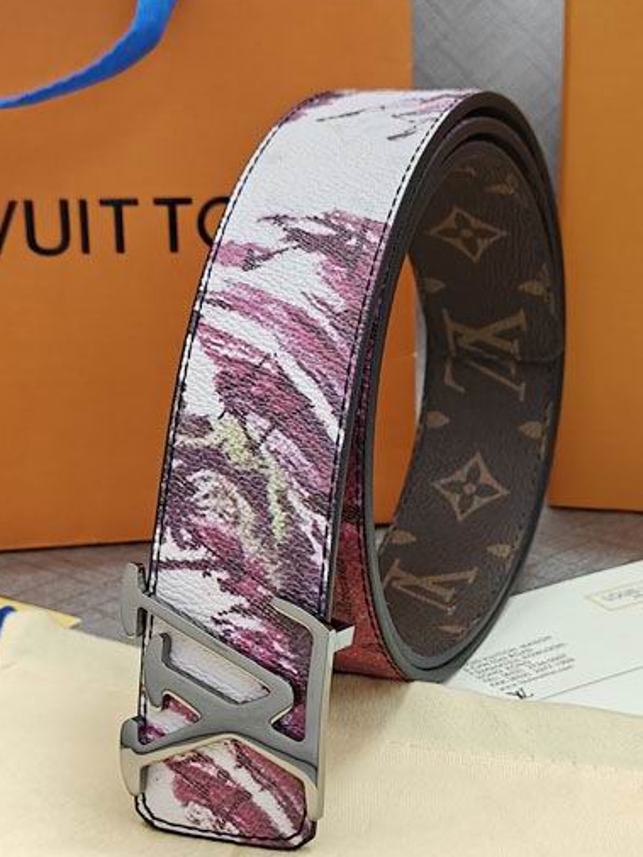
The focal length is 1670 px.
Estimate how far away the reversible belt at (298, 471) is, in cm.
39.6
